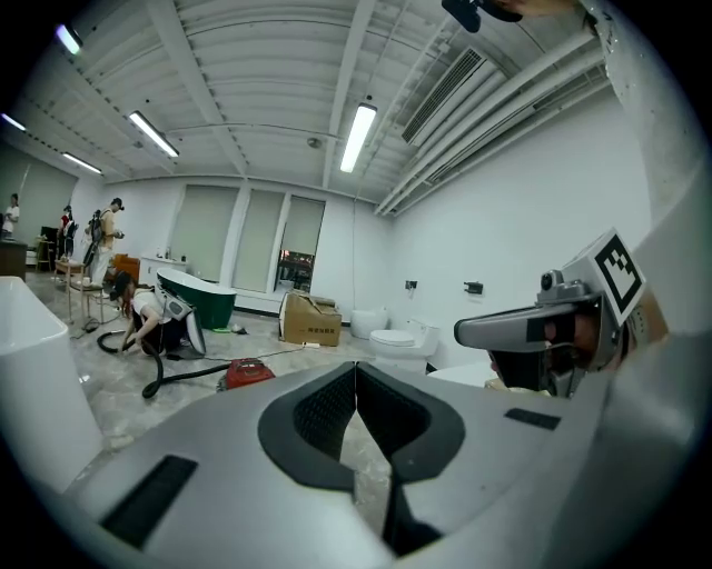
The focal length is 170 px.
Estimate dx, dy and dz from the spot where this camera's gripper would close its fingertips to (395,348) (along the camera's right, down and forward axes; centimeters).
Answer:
(38.7, 58.3, 142.4)

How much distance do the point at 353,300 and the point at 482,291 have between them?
2.412 metres

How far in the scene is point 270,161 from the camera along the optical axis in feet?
8.483

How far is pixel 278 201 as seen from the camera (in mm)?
3232

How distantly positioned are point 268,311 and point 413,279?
2.769 metres

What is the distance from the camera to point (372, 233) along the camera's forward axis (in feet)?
11.612

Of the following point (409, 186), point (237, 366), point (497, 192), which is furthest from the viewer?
point (409, 186)

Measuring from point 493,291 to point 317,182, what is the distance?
136.88 inches

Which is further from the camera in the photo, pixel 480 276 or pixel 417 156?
pixel 417 156

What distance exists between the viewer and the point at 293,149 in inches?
89.12

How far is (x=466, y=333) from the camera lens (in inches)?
4.90

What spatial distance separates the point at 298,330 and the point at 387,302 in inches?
72.88

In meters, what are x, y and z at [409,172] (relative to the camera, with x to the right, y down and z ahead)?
(0.786, -1.562, 2.074)

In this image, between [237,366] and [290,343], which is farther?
[290,343]

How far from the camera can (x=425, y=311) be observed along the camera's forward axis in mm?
2174

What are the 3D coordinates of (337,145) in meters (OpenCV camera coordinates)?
(-0.253, -2.078, 2.110)

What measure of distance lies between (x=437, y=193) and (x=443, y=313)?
1.750 metres

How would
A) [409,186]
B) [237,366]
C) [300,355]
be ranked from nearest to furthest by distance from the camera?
[237,366], [300,355], [409,186]

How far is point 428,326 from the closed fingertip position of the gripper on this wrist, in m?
1.761

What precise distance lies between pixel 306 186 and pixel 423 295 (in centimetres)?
301.8

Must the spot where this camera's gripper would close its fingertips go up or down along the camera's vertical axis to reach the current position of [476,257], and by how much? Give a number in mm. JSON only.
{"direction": "up", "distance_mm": 314}

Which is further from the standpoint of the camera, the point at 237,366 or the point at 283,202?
the point at 283,202

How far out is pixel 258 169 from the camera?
280.4 centimetres

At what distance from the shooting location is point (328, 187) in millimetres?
3136

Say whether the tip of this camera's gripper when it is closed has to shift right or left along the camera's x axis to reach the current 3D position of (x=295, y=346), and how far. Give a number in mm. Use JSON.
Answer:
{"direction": "left", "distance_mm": 771}

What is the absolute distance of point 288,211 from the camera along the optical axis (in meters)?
3.305

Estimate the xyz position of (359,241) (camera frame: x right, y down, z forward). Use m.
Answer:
(0.113, -0.866, 3.486)
